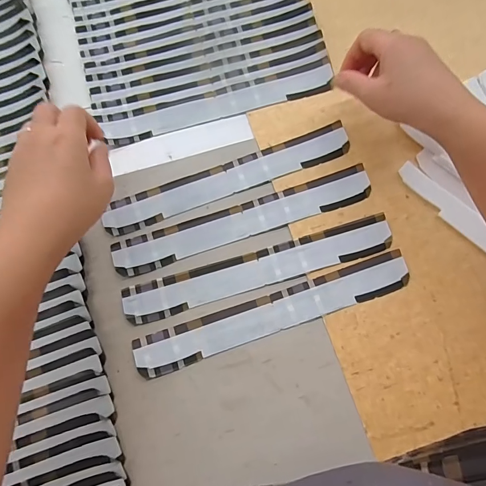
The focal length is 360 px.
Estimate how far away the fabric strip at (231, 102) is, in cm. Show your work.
Edges: (105, 136), (331, 76)
Real size ≈ 25.1 cm
Apparent size = √((331 − 105)² + (136 − 76)²) = 234 px
Distance from the camera = focal length × real size ÷ apparent size = 360 × 25.1 ÷ 234 = 38.6 cm
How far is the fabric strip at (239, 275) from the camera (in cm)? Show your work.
Edges: (123, 311), (388, 228)
Real size ≈ 26.6 cm
Apparent size = √((388 − 123)² + (311 − 228)²) = 278 px
Distance from the camera = focal length × real size ÷ apparent size = 360 × 26.6 ÷ 278 = 34.4 cm
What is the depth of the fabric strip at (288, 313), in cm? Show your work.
Edges: (134, 362), (407, 266)
Real size ≈ 26.7 cm
Apparent size = √((407 − 134)² + (362 − 266)²) = 289 px
Distance from the camera = focal length × real size ÷ apparent size = 360 × 26.7 ÷ 289 = 33.3 cm
